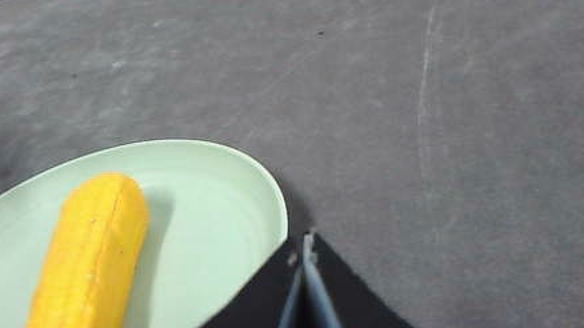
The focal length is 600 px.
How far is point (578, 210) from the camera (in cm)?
28.8
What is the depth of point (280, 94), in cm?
44.3
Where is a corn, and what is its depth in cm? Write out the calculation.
Position in the image: (82, 296)
Opposite edges: (44, 262), (131, 284)
Size in pixels = √((131 − 44)² + (284 − 262)²) = 90 px
Actual size ≈ 4.0 cm
Distance from the camera = focal length × actual size ÷ size in pixels = 600 × 4.0 ÷ 90 = 26.7 cm
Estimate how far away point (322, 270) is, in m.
0.111
